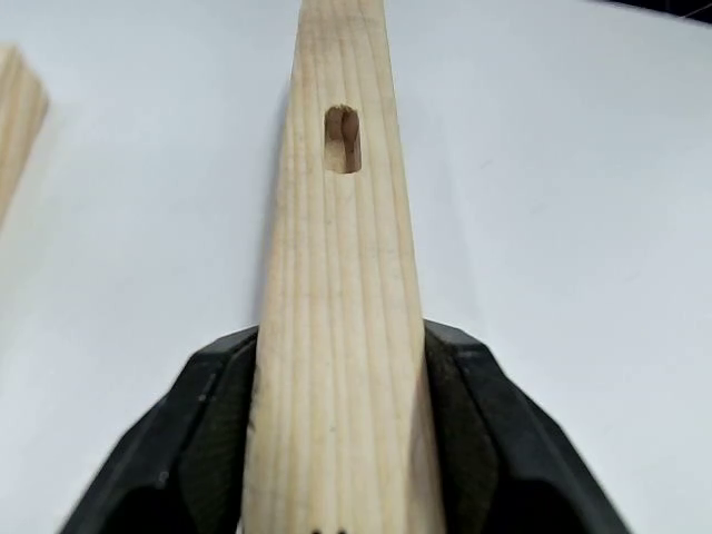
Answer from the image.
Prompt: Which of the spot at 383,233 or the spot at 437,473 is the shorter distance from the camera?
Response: the spot at 437,473

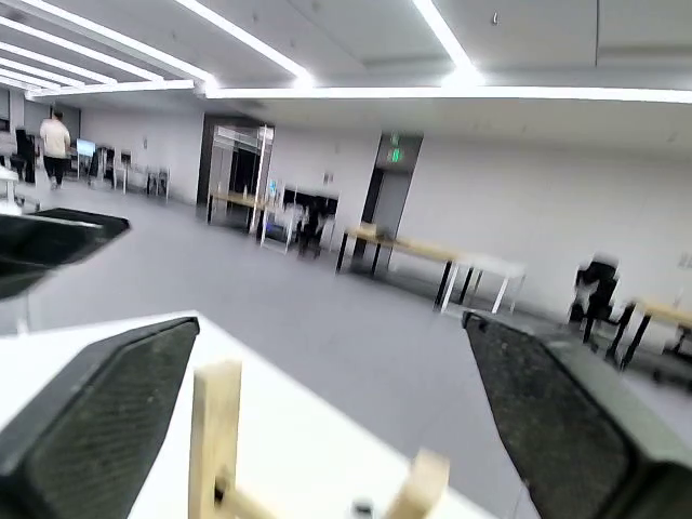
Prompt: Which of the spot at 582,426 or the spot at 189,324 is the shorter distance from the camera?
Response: the spot at 582,426

